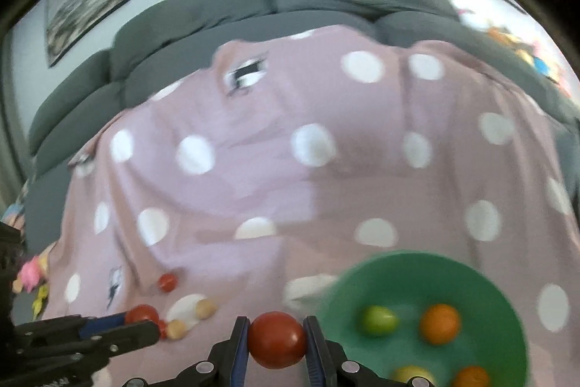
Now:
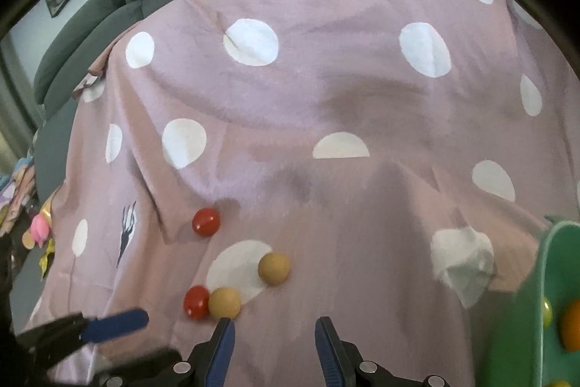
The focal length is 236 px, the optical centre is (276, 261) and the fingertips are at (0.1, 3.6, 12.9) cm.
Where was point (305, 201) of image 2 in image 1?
[227, 268]
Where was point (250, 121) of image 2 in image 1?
[196, 213]
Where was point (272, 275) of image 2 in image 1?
[204, 313]
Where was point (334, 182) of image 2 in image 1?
[246, 254]
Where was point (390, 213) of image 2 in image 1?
[275, 271]
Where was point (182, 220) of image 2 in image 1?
[152, 281]
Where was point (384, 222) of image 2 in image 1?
[271, 278]
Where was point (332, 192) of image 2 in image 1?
[245, 261]
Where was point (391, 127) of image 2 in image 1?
[290, 210]
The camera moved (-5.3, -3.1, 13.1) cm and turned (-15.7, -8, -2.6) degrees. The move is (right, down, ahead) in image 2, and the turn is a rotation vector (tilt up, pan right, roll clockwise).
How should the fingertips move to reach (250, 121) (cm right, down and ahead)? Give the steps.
Same point in image 1: (196, 213)
Lens distortion: too large to triangulate
Estimated depth ≈ 25.4 cm
Right of the camera ≈ -3.2 cm
Down from the camera ≈ -17.4 cm
Offset = (right, down, depth) - fingertips = (-3.2, -17.4, 25.4) - (0.1, 3.6, 12.9) = (-3.3, -21.0, 12.5) cm
Would closing now pinch that exact spot? no
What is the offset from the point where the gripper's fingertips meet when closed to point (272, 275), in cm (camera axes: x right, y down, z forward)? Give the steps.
Same point in image 1: (204, 313)
Lens distortion: too large to triangulate
Estimated depth ≈ 18.2 cm
Right of the camera = (x - centre x) * depth / focal length = (272 - 276) * 18.2 / 236 = -0.3 cm
Down from the camera = (y - centre y) * depth / focal length = (275 - 261) * 18.2 / 236 = 1.1 cm
Offset = (right, down, depth) - fingertips = (-0.3, 1.1, 18.2) - (0.1, 3.6, 12.9) = (-0.4, -2.5, 5.3) cm
Would closing now pinch that exact spot? no
